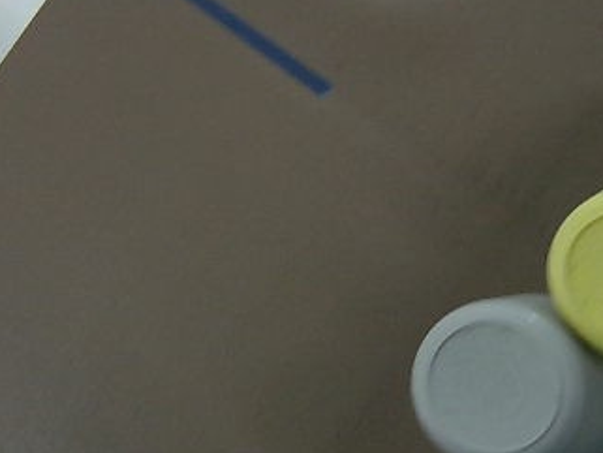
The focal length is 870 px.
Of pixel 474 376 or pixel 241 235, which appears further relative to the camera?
pixel 241 235

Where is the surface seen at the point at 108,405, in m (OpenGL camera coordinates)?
(-0.110, -0.102, -0.514)

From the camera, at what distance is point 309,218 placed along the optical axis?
18.95 inches

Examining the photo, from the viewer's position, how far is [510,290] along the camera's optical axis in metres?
0.435

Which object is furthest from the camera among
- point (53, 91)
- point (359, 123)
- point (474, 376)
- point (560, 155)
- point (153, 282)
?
point (53, 91)

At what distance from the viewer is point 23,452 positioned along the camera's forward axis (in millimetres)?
531

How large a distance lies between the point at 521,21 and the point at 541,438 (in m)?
0.254

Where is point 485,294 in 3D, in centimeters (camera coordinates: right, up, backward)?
(9.4, -3.5, -43.9)

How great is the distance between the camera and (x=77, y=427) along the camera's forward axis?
20.44 inches

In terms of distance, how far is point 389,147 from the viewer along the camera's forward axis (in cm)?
46.9

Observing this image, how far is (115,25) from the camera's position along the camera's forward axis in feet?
1.789

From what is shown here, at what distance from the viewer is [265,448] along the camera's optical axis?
1.556ft

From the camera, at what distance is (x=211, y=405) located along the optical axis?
0.490m

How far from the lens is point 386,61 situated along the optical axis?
0.476 m

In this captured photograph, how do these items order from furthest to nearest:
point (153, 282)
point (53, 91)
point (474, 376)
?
1. point (53, 91)
2. point (153, 282)
3. point (474, 376)

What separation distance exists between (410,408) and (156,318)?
157 mm

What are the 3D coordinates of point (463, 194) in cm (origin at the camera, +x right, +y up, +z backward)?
(8.4, 1.7, -45.0)

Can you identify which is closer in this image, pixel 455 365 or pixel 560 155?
pixel 455 365

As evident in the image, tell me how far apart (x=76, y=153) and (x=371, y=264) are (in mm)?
200

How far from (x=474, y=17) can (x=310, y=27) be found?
0.094 metres

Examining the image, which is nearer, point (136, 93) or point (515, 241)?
point (515, 241)

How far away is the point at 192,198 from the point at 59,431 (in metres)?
0.157

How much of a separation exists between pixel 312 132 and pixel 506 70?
0.365ft
